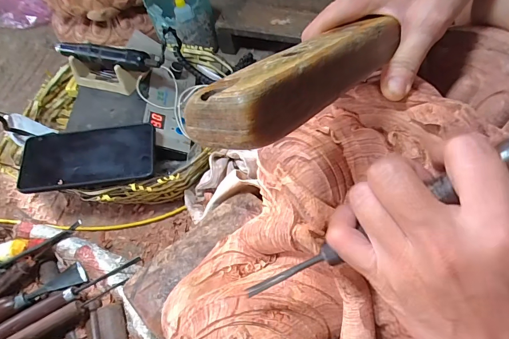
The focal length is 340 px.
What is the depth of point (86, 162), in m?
0.418
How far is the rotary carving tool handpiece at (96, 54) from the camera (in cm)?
47.6
